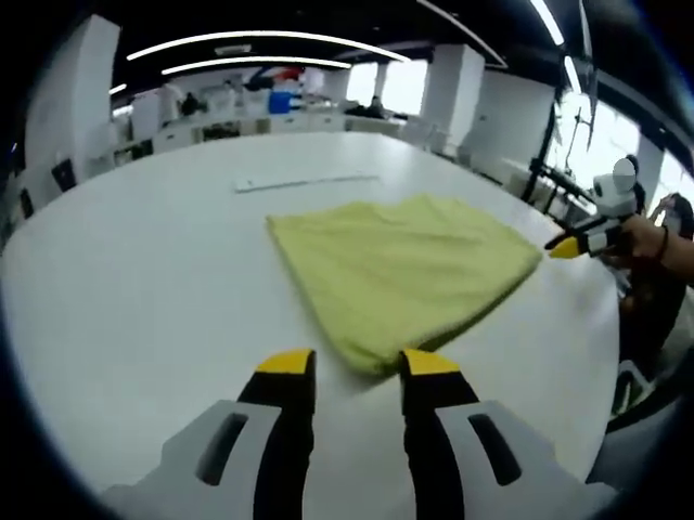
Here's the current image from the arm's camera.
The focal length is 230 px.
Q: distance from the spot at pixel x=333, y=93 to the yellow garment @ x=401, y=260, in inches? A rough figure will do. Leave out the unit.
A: 270
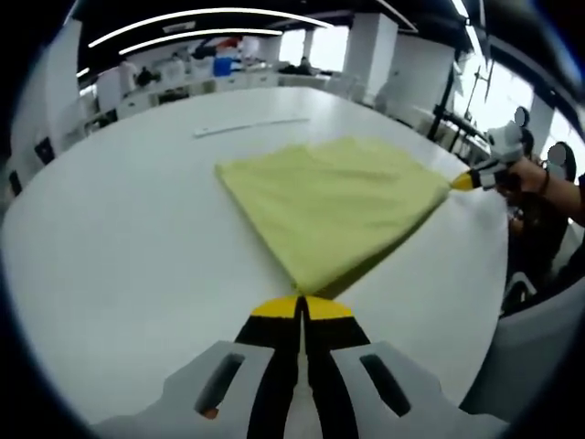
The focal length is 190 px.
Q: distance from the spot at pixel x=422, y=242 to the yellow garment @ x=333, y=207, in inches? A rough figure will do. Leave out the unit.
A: 5
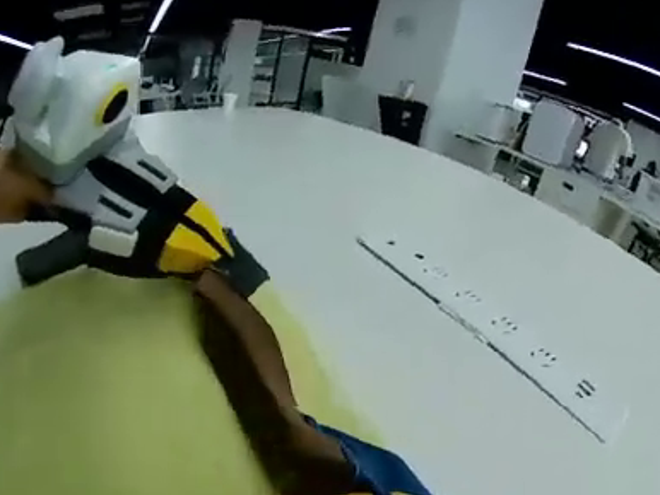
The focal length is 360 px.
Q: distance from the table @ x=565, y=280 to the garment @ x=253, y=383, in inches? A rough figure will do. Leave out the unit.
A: 15
